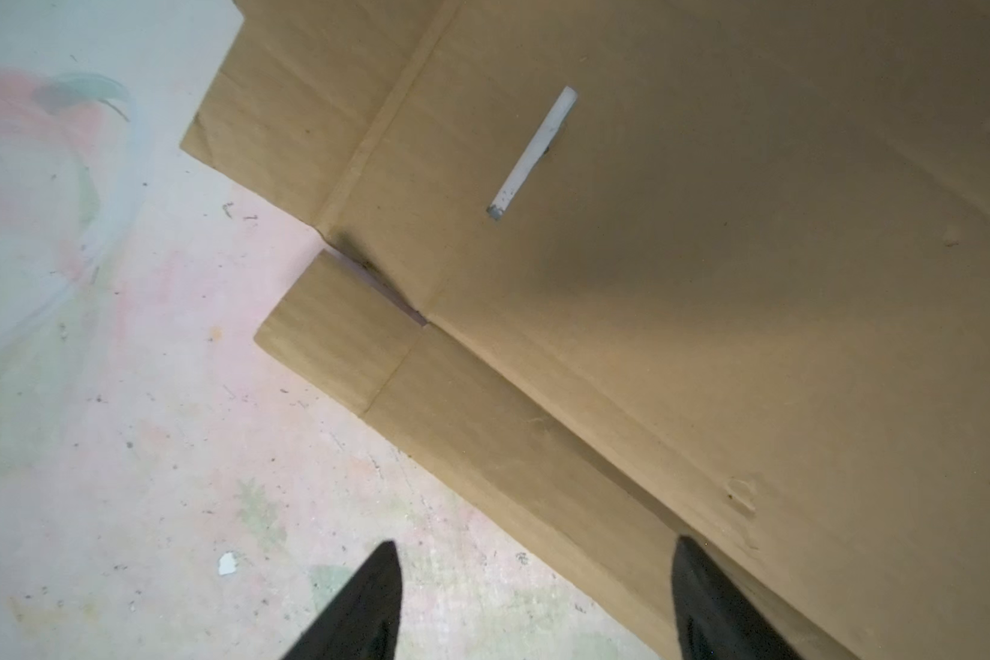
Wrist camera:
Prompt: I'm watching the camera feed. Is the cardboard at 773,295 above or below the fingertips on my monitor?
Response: above

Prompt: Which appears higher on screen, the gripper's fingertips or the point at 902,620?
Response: the gripper's fingertips

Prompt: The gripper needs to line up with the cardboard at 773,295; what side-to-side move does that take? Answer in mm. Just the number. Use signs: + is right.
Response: +99

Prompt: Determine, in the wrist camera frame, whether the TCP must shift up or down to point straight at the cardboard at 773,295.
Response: up

